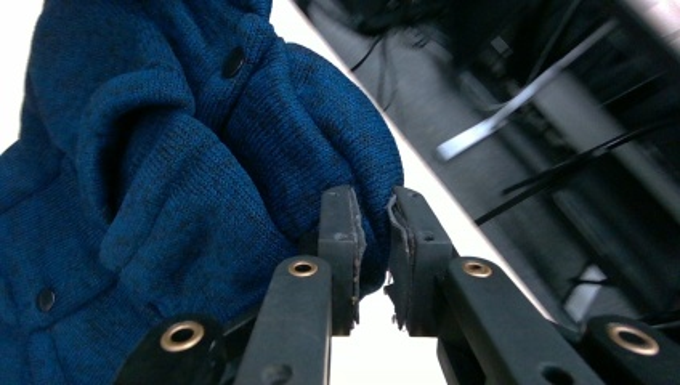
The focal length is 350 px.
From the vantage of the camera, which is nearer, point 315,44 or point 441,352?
point 441,352

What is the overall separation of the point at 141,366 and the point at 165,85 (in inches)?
2.91

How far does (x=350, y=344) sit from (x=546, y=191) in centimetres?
86.2

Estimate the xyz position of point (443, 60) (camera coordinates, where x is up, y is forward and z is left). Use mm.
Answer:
(678, 1785, -534)

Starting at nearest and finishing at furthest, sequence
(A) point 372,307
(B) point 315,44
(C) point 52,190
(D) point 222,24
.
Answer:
(D) point 222,24 < (C) point 52,190 < (A) point 372,307 < (B) point 315,44

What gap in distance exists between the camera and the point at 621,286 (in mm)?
842

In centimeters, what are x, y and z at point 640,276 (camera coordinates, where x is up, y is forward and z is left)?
(-20.5, 84.0, -73.1)

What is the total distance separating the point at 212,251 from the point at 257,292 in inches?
0.65

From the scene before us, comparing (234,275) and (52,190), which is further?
(52,190)

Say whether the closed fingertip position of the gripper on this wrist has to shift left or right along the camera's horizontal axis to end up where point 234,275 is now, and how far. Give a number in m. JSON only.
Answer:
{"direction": "left", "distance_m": 0.036}

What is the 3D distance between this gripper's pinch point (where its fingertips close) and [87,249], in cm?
11.3

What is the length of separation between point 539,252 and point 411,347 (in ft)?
4.327

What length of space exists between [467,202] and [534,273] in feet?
1.186

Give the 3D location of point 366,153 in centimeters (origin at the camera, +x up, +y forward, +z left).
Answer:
(1.1, 9.6, -0.7)

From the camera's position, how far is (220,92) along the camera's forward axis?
0.112 meters

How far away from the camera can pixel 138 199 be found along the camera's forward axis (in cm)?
9.2

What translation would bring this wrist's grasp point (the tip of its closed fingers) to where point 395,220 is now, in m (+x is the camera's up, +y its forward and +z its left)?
(-0.001, -0.024, -0.005)

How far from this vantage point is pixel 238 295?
0.306 feet

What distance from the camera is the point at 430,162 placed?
1400 mm

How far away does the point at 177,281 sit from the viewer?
0.098 meters

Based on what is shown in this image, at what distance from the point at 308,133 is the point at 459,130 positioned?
159.2 cm

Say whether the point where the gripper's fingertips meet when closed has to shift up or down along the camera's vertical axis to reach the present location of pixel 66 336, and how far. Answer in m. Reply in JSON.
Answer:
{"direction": "down", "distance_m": 0.048}

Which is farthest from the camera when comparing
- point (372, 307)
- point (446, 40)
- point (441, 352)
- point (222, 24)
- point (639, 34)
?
point (446, 40)

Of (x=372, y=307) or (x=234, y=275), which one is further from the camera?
(x=372, y=307)

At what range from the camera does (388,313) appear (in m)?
0.303

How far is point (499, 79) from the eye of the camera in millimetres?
1861

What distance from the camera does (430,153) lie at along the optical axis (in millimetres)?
1424
